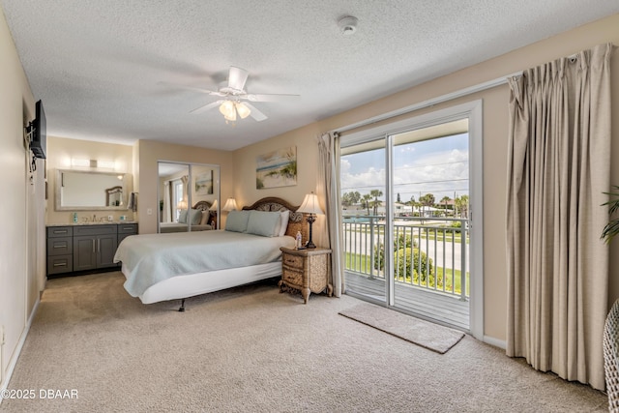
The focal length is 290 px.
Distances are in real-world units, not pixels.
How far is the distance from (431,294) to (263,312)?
230 centimetres

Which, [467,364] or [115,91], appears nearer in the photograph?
[467,364]

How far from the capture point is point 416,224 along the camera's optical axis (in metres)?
4.20

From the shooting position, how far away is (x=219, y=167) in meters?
6.41

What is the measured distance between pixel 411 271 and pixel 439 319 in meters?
1.29

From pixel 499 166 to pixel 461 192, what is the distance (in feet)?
3.37

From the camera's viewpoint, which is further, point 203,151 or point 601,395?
point 203,151

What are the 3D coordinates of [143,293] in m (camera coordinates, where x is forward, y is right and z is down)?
(3.10, -1.76, 0.92)

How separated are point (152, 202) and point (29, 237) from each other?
253 cm

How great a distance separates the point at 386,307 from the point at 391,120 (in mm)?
2191

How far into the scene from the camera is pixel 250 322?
3.02 meters

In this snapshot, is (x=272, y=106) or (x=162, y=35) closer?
(x=162, y=35)

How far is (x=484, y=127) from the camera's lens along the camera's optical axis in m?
2.58

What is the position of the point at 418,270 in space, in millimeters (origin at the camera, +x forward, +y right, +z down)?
(4262, 1587, 931)

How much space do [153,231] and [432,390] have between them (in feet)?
17.6

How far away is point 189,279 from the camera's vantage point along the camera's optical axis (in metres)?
3.36

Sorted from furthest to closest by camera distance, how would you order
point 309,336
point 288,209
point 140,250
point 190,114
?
point 288,209, point 190,114, point 140,250, point 309,336

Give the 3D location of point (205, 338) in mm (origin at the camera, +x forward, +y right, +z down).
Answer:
(2666, -949, 1200)

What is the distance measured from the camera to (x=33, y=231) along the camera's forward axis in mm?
3324

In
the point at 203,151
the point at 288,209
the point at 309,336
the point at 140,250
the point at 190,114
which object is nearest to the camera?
the point at 309,336

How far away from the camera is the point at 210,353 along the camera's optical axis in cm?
239

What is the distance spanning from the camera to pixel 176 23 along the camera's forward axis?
79.5 inches

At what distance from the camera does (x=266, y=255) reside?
160 inches
